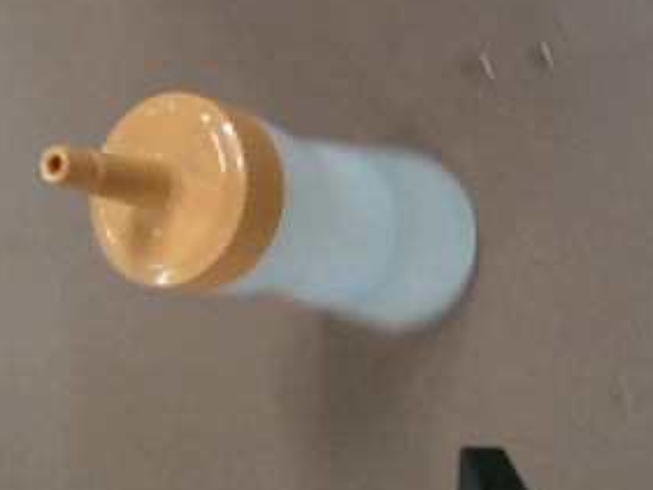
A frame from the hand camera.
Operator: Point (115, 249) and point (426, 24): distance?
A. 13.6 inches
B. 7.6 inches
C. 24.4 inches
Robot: B. 7.6 inches
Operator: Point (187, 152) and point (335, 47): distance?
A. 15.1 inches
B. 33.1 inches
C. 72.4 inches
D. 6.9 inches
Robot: D. 6.9 inches
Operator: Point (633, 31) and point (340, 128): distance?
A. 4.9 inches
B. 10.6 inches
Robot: A. 4.9 inches
